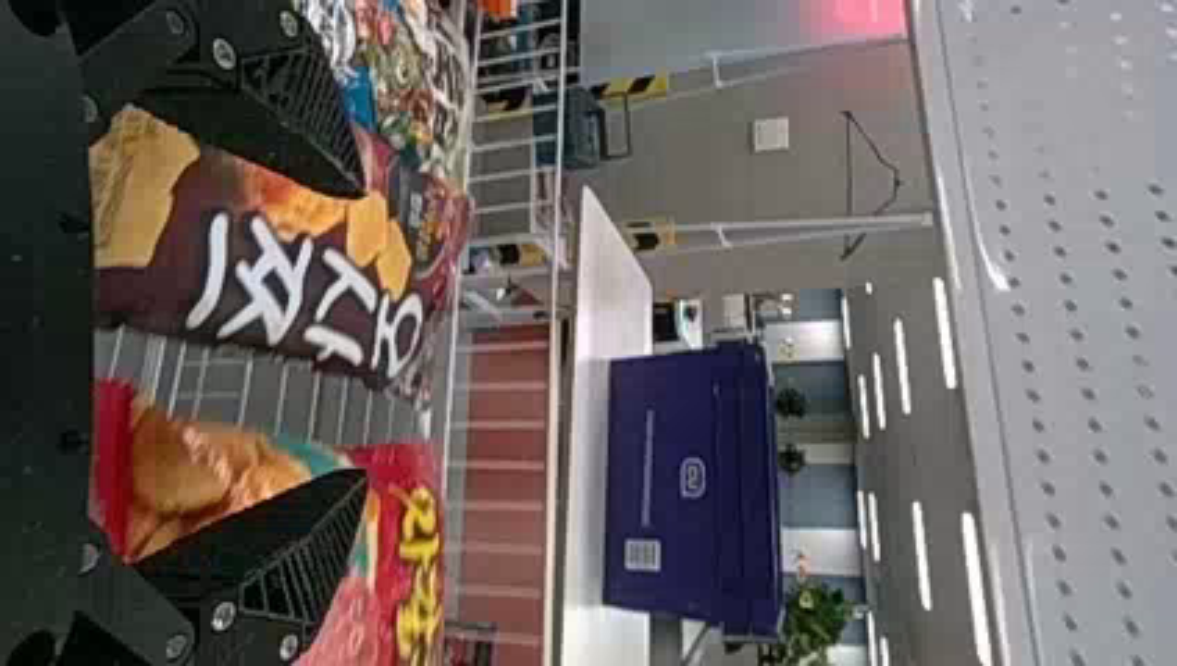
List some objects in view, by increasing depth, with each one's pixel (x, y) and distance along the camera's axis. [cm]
- red snack bag: [112, 400]; 19.5 cm
- colorful snack bag: [156, 478]; 19.9 cm
- red snack bag: [406, 478]; 32.6 cm
- white perforated metal panel: [1053, 140]; 35.2 cm
- dark blue box: [692, 528]; 113.3 cm

